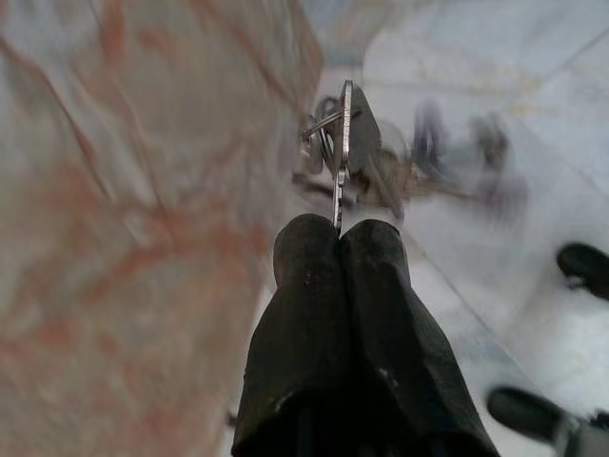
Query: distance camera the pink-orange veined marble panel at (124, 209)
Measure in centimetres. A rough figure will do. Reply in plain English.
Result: The pink-orange veined marble panel at (124, 209) sits about 35 cm away.
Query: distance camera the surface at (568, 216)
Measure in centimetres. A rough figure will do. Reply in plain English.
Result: The surface at (568, 216) sits about 70 cm away.
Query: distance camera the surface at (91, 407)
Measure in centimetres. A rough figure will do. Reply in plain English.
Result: The surface at (91, 407) sits about 35 cm away.
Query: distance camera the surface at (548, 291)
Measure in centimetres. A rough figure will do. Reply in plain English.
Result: The surface at (548, 291) sits about 68 cm away.
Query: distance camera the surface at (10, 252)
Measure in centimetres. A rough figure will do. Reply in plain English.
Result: The surface at (10, 252) sits about 27 cm away.
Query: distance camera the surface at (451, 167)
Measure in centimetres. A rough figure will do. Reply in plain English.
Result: The surface at (451, 167) sits about 79 cm away.
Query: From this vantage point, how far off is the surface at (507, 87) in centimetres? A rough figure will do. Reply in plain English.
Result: The camera is 80 cm from the surface at (507, 87).
